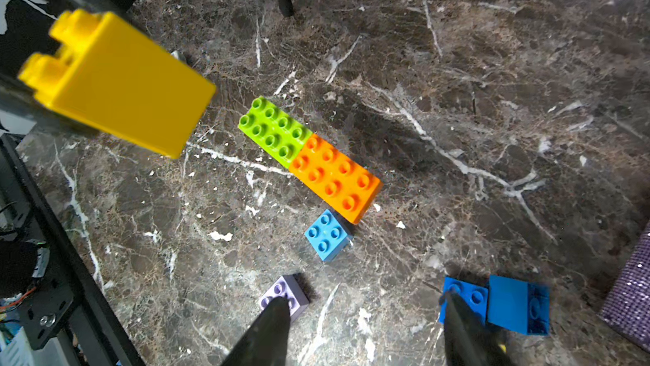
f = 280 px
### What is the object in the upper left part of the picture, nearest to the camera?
A yellow toy brick

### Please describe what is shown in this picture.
Several colourful plastic toy bricks are on or above a dark, marble-patterned surface with pale veins, with dark gripper fingers visible at the bottom edge.

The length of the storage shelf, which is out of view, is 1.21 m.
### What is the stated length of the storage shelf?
1.21 m

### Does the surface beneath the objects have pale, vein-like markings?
Yes, it does.

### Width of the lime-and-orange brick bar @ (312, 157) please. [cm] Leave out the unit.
3.1

